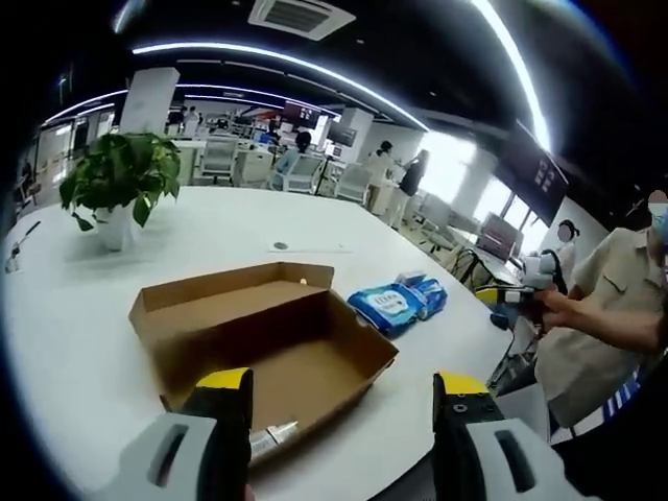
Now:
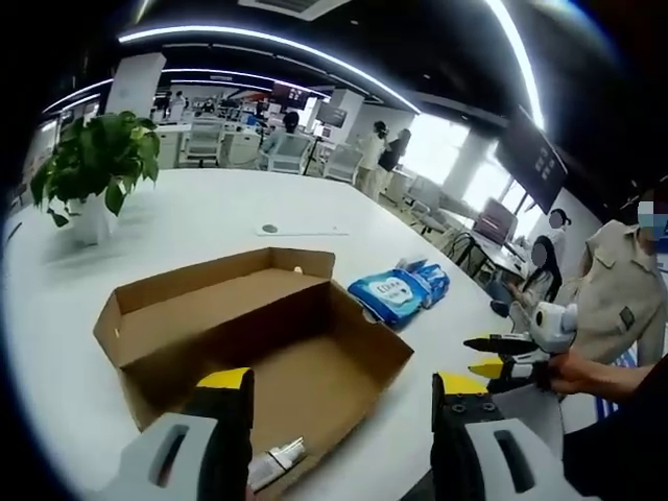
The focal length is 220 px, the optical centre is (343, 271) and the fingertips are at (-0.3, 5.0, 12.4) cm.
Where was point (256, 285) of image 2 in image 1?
[265, 292]
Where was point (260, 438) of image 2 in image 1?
[261, 418]
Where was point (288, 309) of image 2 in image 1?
[292, 313]
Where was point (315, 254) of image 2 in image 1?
[317, 267]
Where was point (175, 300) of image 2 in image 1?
[196, 302]
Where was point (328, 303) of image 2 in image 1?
[326, 309]
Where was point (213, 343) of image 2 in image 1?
[227, 337]
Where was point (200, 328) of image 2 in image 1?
[218, 323]
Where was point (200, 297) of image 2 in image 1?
[218, 301]
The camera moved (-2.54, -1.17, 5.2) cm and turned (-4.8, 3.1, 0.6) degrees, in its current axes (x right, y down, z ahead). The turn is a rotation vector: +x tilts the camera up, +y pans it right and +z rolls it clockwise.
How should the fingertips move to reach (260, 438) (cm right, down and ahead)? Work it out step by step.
Same point in image 1: (261, 418)
Lens distortion: too large to triangulate
Estimated depth ≈ 17.8 cm
Right of the camera ≈ -9.2 cm
Down from the camera ≈ 18.3 cm
From the fingertips = (right, down, depth) − fingertips = (-9.2, 18.3, 17.8) − (-0.3, 5.0, 12.4) = (-8.9, 13.3, 5.4) cm
Between the fingers? no
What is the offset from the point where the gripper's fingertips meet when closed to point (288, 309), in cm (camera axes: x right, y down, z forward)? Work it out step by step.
Same point in image 1: (292, 313)
Lens distortion: small
Corrected for the turn = (292, 313) rotated by (4.8, -3.1, -0.6) degrees = (280, 295)
Parallax in y = 295 − 309 = -14 px
Pixels from centre = 295 − 271 = 24 px
Depth = (focal length × move down − pixels from centre × move ahead) ÷ parallax = (220 × (-1.17) − 24 × 5.2) ÷ (-14) = (-257.4 − 124.8) ÷ (-14) = -382.2 ÷ (-14) = 27.3 cm
Right of the camera ≈ -7.1 cm
Down from the camera ≈ 4.8 cm
From the fingertips = (right, down, depth) − fingertips = (-7.1, 4.8, 27.3) − (-0.3, 5.0, 12.4) = (-6.8, -0.2, 14.9) cm
Between the fingers? no
